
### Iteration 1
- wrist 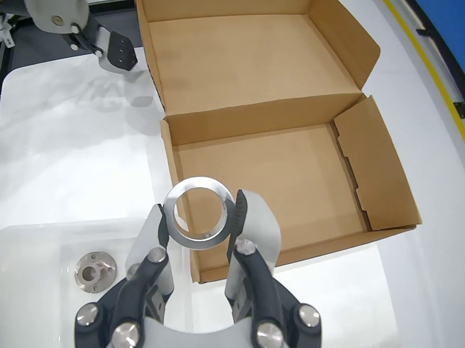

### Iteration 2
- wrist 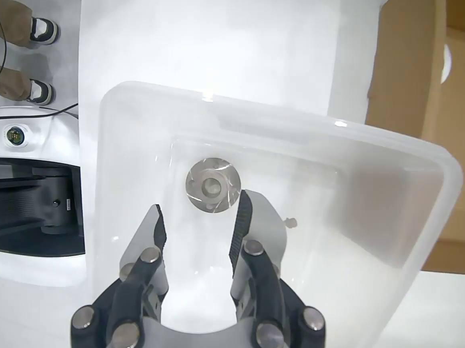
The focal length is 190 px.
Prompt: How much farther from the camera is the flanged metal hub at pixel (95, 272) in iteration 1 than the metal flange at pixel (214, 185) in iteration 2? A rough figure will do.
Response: 0.06 m

